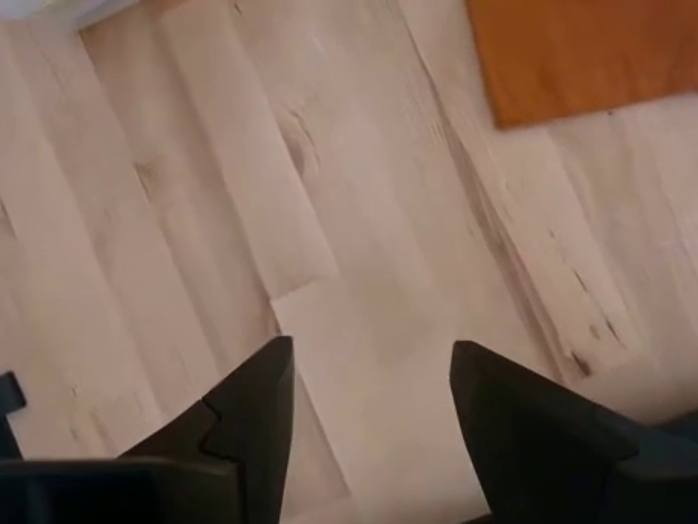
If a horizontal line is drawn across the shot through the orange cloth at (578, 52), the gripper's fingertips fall below it.
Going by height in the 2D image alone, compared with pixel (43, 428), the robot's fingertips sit higher.
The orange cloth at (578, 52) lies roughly 253 millimeters from the fingertips.
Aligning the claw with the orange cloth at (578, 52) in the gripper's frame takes 133 millimeters right and 76 millimeters up.
